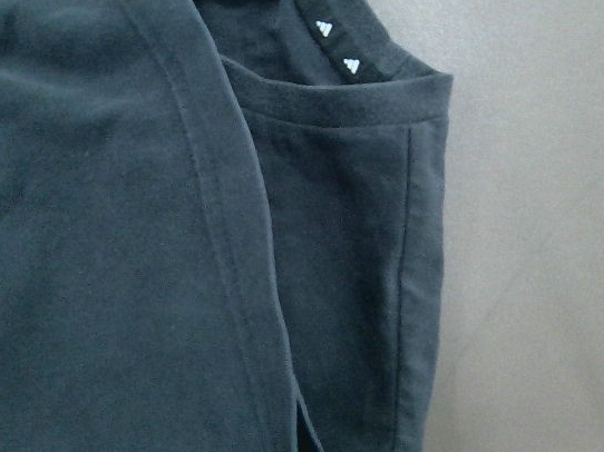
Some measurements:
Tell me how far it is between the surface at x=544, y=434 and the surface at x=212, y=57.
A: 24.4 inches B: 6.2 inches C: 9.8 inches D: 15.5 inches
B
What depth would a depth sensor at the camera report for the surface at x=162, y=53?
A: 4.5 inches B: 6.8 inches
B
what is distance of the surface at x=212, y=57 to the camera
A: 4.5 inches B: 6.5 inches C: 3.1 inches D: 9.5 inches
B
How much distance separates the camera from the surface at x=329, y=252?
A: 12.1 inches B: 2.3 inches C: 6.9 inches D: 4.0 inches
C
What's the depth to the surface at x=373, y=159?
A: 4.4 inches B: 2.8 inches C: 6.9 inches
C
